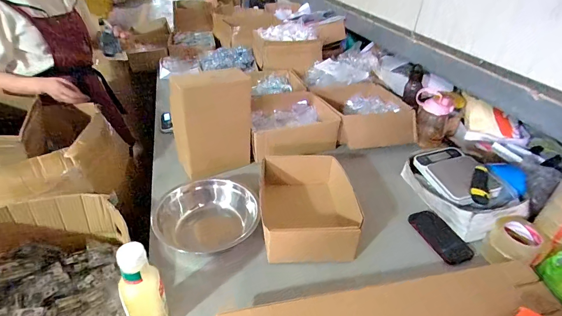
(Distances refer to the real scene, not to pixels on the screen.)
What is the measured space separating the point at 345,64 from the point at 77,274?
4.373 ft

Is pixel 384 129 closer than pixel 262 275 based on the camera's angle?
No

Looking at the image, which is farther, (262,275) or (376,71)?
(376,71)

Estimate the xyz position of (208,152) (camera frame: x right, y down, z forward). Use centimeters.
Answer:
(-21.9, -1.5, 95.1)

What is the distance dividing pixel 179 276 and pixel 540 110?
39.40 inches

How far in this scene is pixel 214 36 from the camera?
6.435 ft

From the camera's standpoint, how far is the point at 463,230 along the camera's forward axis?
2.623 feet

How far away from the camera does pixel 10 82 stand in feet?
3.615

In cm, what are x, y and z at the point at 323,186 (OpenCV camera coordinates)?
(13.4, 8.8, 98.7)

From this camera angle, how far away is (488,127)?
1.282 metres

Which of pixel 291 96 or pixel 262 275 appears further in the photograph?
pixel 291 96

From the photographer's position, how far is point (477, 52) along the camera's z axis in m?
1.091

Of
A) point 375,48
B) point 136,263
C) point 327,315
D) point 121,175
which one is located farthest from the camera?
point 375,48

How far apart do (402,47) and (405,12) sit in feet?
0.561

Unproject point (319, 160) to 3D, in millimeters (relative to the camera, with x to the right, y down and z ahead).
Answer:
(118, 8, 969)

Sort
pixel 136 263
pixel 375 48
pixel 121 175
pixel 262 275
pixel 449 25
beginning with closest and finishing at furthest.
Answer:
pixel 136 263, pixel 262 275, pixel 121 175, pixel 449 25, pixel 375 48

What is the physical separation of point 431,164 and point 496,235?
26.5 centimetres

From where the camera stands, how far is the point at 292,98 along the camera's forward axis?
1299 mm

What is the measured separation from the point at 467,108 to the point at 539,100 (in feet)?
1.705

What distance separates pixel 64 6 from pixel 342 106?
1189 millimetres

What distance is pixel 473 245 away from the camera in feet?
2.551

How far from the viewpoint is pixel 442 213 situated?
84.3 cm

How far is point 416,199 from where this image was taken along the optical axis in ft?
3.116
